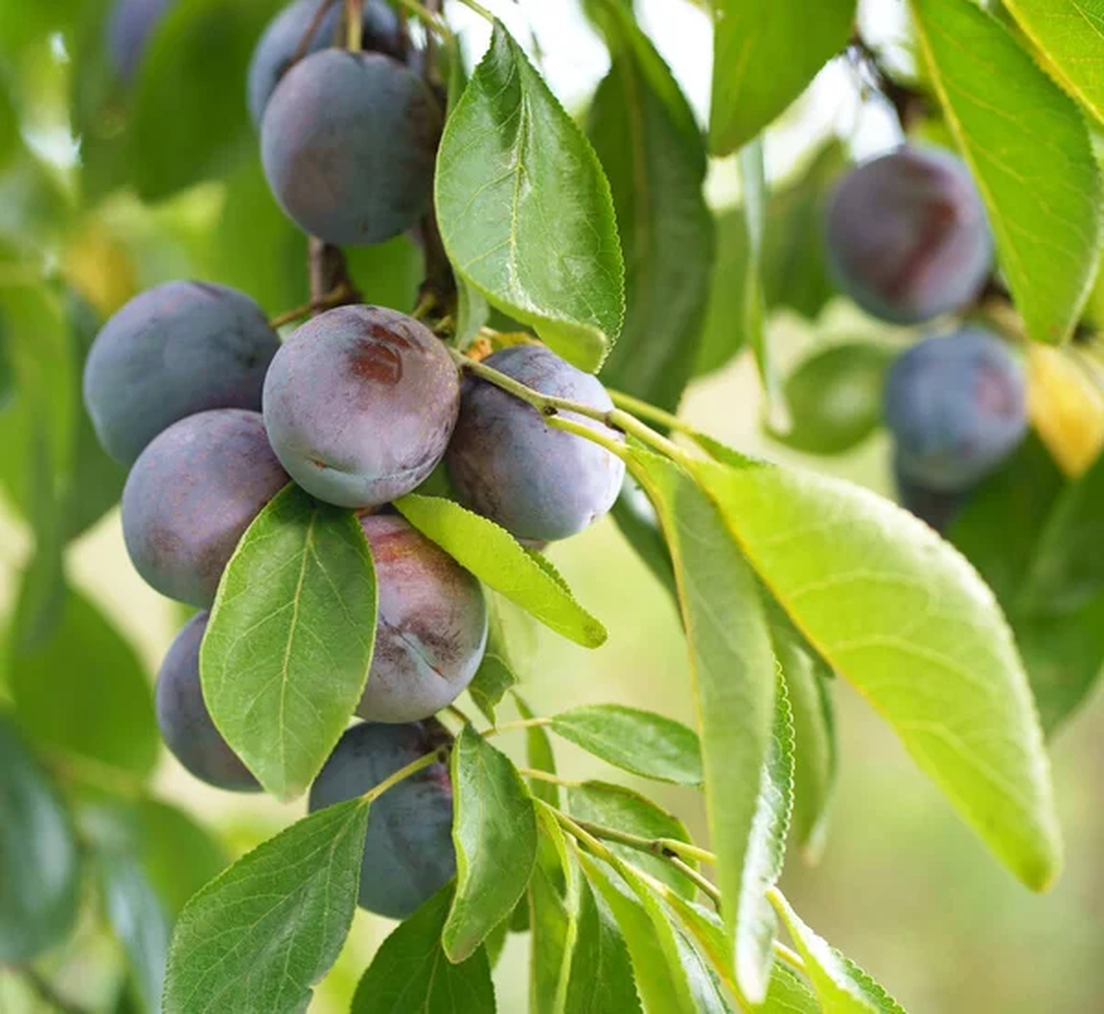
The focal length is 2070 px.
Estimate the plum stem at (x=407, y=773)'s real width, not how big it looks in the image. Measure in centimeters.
0.2 cm.
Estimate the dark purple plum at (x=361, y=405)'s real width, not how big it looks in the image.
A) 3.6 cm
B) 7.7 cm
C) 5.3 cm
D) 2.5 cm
A
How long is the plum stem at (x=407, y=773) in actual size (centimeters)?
2.0 cm.
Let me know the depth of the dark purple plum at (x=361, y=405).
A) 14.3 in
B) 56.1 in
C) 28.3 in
A
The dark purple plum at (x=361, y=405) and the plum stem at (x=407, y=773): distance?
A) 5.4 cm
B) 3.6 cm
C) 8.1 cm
C
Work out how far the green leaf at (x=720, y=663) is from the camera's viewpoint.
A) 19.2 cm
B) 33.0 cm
B
